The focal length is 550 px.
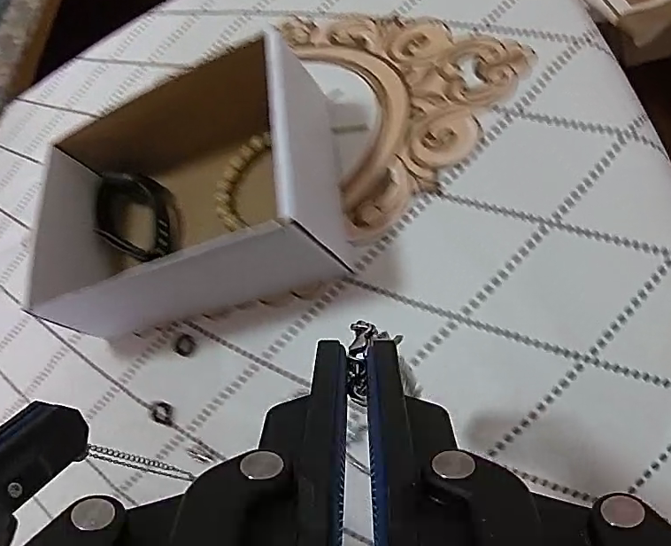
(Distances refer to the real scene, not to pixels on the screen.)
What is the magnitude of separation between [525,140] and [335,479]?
22.8cm

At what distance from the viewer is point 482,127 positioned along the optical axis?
0.904ft

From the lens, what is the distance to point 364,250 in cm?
28.1

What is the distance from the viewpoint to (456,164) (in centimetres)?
27.5

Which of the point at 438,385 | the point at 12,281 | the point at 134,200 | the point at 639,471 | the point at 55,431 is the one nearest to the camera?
the point at 55,431

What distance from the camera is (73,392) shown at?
33.4 cm

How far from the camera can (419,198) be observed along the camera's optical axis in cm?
27.8

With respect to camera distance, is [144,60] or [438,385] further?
[144,60]

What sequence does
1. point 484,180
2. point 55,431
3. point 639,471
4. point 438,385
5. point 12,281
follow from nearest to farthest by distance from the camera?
point 55,431 → point 639,471 → point 438,385 → point 484,180 → point 12,281

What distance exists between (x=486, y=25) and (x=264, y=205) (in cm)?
17.2

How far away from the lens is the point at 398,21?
0.323 meters

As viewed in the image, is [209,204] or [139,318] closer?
[139,318]

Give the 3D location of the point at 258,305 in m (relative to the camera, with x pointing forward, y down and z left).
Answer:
(0.296, 0.018, 0.042)

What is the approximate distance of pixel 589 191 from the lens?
24.1 centimetres

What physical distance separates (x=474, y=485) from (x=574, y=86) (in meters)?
0.250

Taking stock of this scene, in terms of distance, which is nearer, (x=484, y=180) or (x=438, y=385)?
(x=438, y=385)

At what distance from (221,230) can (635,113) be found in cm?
24.3

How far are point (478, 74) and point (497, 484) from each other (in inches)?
10.33

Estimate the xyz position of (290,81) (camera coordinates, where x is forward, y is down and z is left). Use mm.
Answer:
(259, -95, 23)

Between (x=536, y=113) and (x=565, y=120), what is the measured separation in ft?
0.055

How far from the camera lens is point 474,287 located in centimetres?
25.1

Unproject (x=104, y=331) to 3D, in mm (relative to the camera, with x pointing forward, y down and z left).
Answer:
(317, 38, 143)

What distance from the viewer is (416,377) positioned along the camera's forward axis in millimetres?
249
